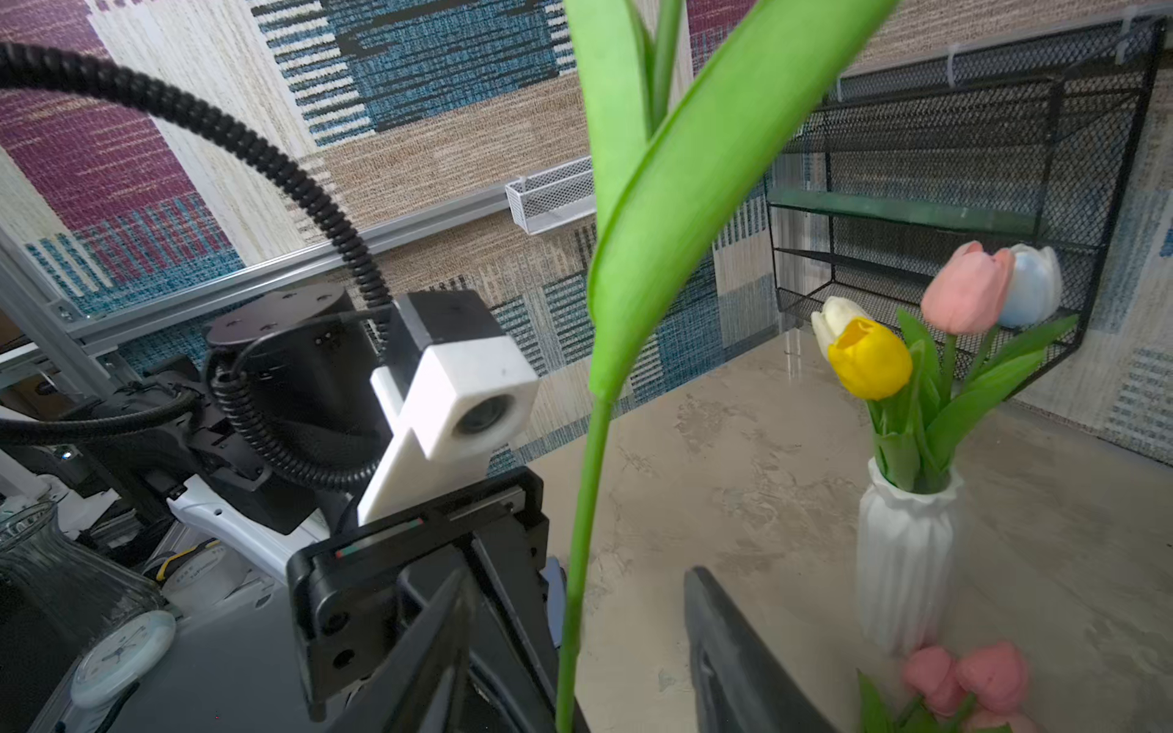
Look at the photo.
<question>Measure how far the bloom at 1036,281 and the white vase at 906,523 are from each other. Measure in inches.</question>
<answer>6.4 in.</answer>
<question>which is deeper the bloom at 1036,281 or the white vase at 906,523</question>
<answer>The white vase.</answer>
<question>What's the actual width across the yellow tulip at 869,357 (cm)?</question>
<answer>4.2 cm.</answer>
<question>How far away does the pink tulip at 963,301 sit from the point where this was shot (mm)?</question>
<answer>219 mm.</answer>
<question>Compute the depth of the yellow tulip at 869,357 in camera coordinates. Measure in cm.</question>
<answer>21.2 cm.</answer>
